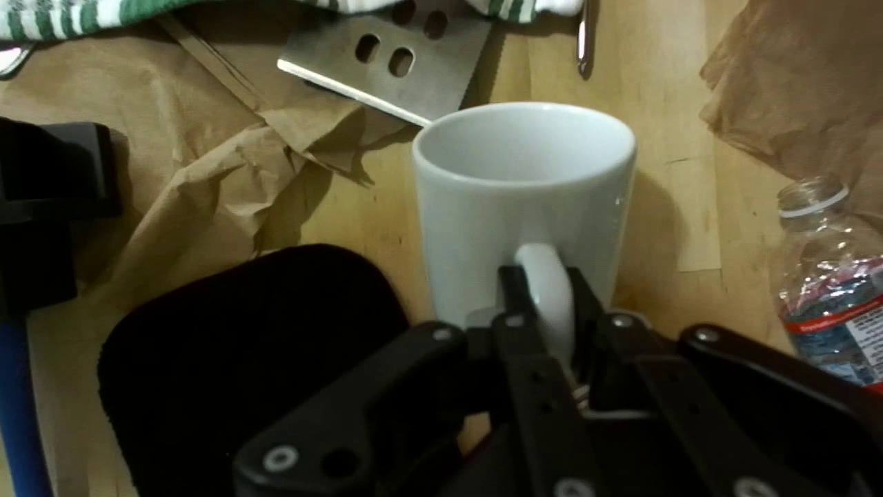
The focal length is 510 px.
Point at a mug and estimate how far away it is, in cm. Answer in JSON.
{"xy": [483, 228], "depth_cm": 16.3}
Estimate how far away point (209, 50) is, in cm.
24.7
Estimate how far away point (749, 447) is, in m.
0.077
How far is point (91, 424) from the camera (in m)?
0.263
